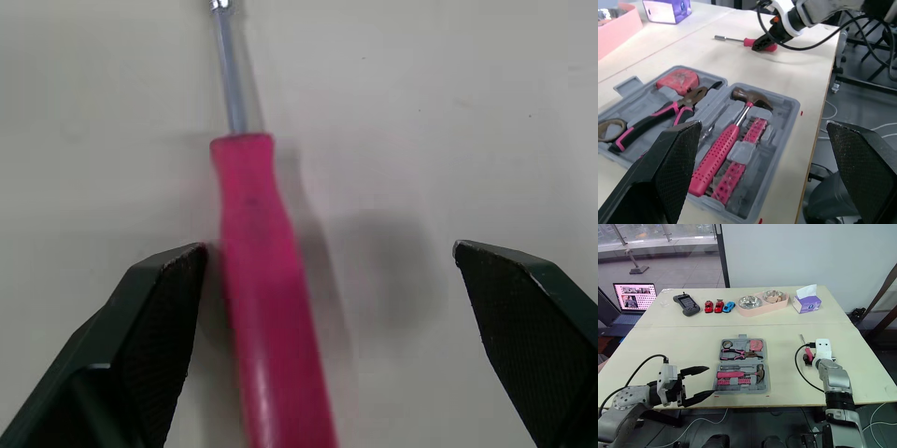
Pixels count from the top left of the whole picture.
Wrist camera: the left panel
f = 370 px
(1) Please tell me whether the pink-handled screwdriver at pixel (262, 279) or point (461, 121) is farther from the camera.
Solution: point (461, 121)
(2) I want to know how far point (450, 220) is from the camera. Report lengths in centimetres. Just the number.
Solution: 11.1
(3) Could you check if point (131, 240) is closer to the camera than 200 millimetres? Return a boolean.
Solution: true
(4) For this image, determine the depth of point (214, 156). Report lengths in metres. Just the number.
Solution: 0.100
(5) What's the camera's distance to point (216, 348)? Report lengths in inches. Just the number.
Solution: 3.8
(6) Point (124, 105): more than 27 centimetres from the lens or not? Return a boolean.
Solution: false
